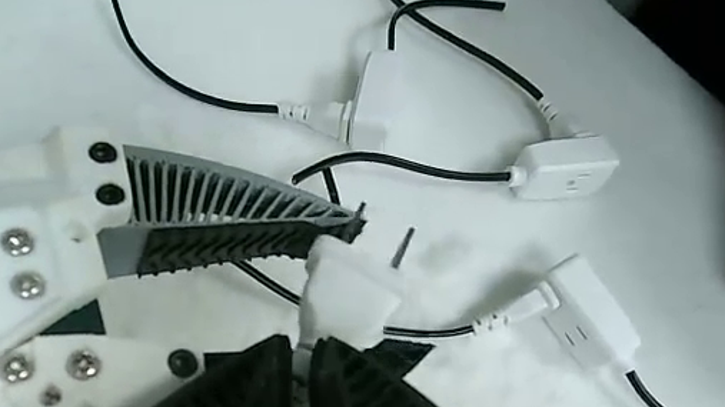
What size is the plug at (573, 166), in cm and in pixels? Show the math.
True size ≈ 5.2 cm
Edges: (512, 175), (617, 161)
Size in the image = √((617 - 512)² + (175 - 161)²) = 106 px
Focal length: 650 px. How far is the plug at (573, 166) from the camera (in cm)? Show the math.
Distance from the camera = focal length × true size / size in the image = 650 × 5.2 / 106 = 31.9 cm
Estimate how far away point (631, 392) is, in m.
0.302
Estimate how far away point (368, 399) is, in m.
0.110
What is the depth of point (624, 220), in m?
0.346
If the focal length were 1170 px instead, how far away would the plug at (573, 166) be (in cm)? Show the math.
Distance from the camera = focal length × true size / size in the image = 1170 × 5.2 / 106 = 57.4 cm
